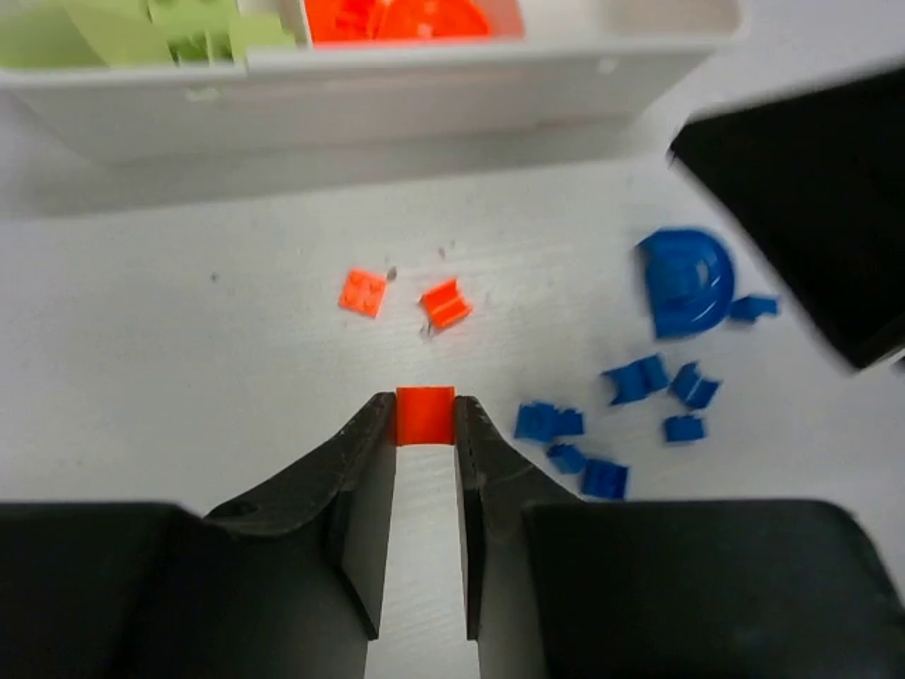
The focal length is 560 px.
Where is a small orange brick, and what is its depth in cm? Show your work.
Position in the image: (426, 419)
Opposite edges: (422, 386), (422, 444)
Apparent size = 444 − 386 = 58 px
Actual size ≈ 1.6 cm
Depth = focal length × actual size / apparent size = 560 × 1.6 / 58 = 15.4 cm
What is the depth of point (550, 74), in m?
0.214
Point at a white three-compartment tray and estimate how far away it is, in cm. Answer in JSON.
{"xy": [354, 92], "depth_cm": 19.8}
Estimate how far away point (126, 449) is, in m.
0.198
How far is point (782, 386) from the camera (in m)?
0.269
